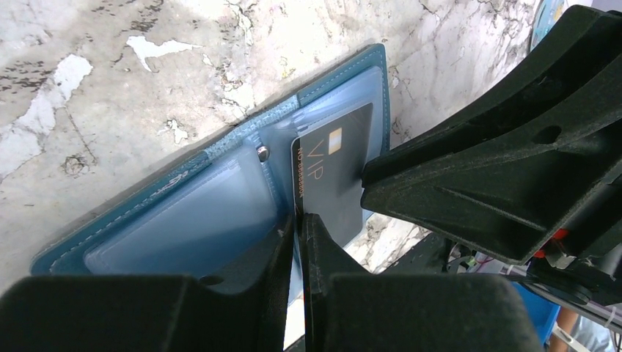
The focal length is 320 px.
1. Would pixel 400,249 be more than 570 mm from the camera in this shot? Answer yes or no.
no
2. What distance is pixel 301,20 from the camera at? Reply in plain English.
It's about 124 mm away.
3. In this picture, how far from the camera is pixel 188,88? Reply in plain English.
It's 103 mm away.
4. What's the depth of pixel 580,116 in this frame? Reply in plain English.
Around 111 mm.
